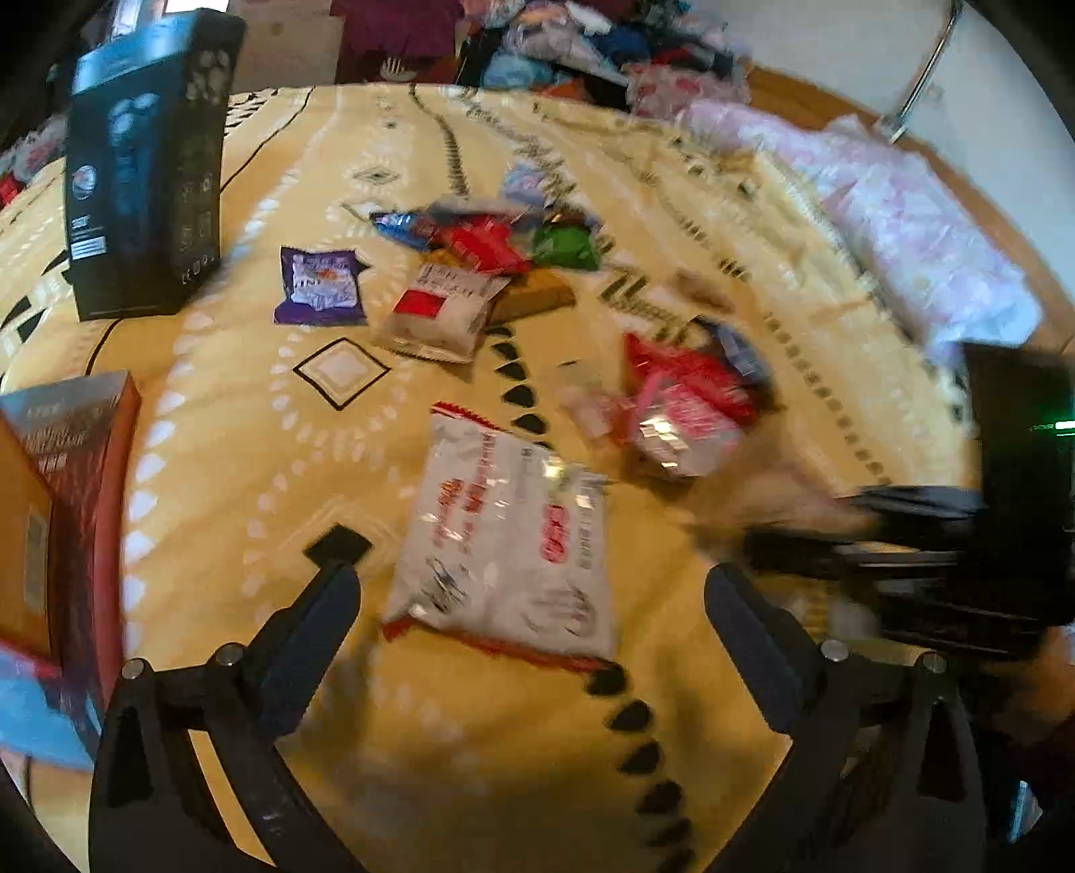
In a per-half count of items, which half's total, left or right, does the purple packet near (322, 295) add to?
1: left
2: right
1

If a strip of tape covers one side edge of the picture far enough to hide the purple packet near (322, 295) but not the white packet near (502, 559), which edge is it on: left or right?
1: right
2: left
2

